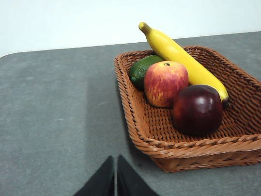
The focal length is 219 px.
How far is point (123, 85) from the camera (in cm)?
32.4
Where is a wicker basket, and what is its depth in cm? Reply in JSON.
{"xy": [189, 149], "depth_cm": 20.8}
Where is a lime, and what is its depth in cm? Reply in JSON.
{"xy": [144, 69], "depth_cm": 38.5}
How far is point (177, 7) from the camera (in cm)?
66.7
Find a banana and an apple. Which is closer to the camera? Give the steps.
Banana: pixel (182, 59), depth ~ 38.9 cm
Apple: pixel (165, 82), depth ~ 32.3 cm
Compare the depths: 32.3 < 38.9
Closer: apple
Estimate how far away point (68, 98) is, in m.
0.428
